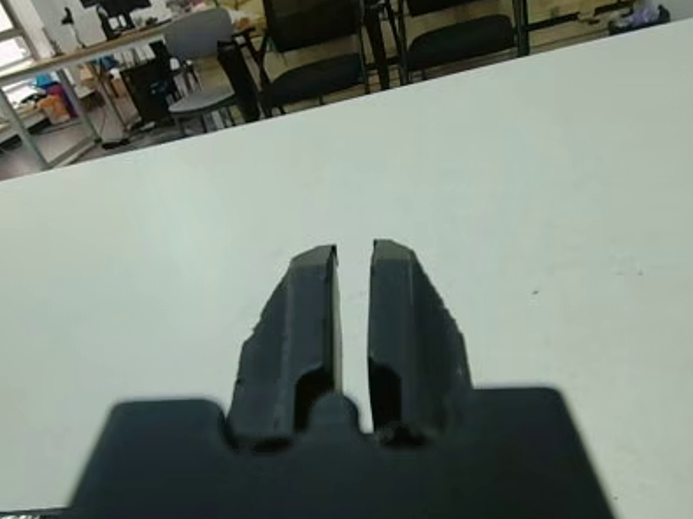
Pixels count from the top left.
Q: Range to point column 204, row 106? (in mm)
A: That's 2311mm.
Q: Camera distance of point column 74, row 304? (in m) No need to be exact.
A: Close to 0.37m.
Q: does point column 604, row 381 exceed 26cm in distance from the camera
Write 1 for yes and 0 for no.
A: 0
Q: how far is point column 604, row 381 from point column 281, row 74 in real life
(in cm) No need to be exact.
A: I get 250cm.
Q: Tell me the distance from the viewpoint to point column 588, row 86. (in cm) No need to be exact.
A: The depth is 45cm.
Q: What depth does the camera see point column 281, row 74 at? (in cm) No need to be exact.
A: Close to 249cm.
